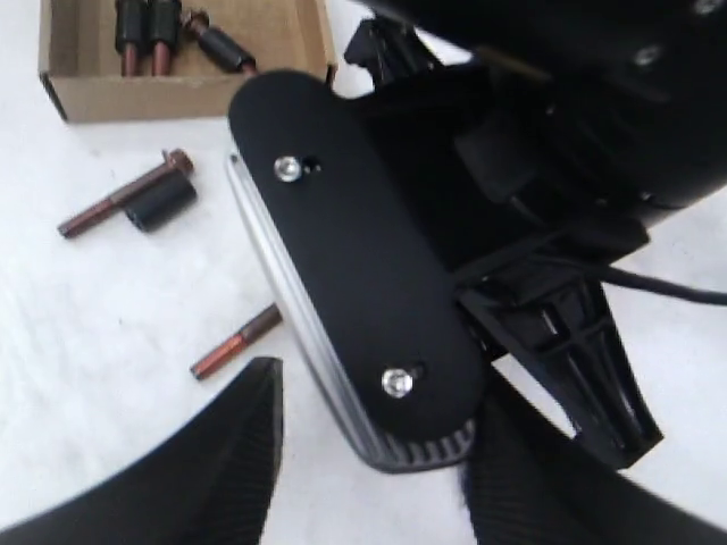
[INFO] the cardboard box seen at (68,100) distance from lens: 299mm
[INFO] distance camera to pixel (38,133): 310mm
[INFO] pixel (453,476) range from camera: 256mm
